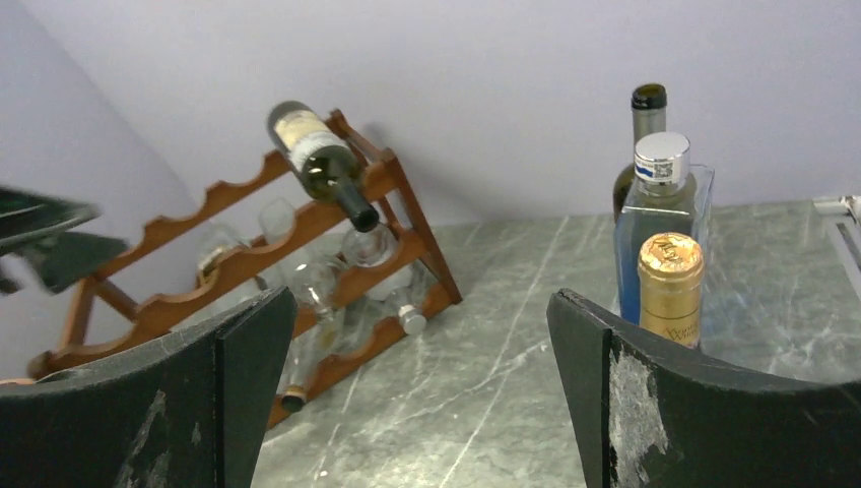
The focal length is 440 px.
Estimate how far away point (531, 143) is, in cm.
66.5
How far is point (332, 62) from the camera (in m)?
0.66
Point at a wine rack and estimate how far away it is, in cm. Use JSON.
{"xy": [153, 315], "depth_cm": 46.1}
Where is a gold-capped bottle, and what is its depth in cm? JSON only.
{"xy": [671, 266], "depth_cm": 20.9}
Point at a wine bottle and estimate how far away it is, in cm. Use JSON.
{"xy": [327, 168], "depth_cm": 51.3}
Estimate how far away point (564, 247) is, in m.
0.68
